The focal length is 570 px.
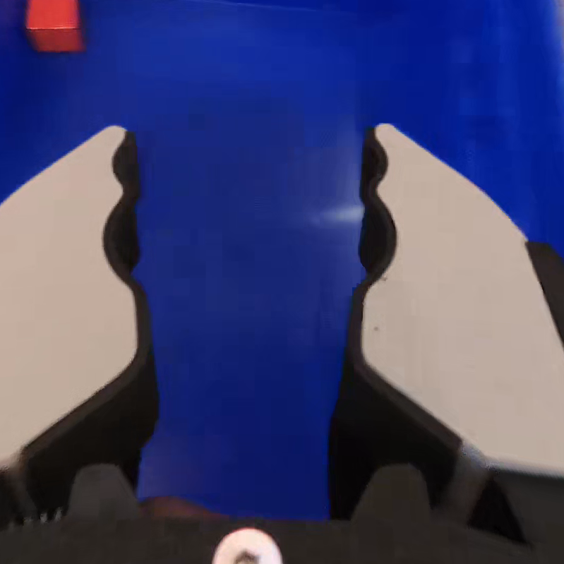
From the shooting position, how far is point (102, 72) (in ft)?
0.830

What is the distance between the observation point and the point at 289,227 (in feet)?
0.833

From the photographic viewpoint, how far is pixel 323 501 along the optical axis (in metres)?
0.241

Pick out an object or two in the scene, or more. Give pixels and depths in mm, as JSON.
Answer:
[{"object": "blue box", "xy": [554, 82], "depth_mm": 170}]

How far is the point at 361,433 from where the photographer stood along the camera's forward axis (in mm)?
80

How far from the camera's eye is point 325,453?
0.798ft
